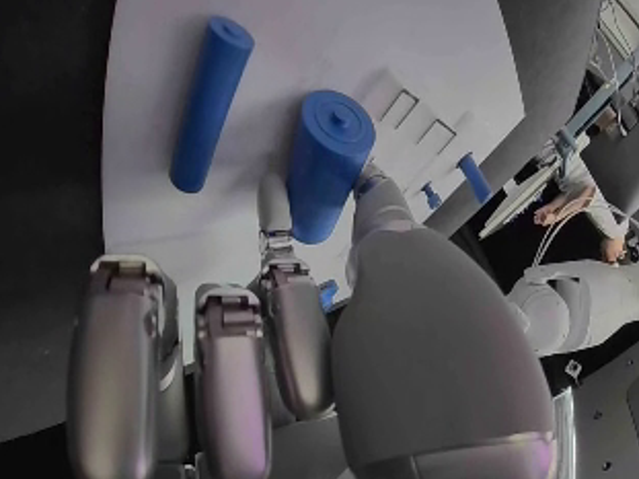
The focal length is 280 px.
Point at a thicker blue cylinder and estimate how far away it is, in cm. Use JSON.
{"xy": [224, 50], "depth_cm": 6.2}
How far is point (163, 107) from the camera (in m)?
0.076
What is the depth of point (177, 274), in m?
0.152
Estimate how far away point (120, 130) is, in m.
0.071
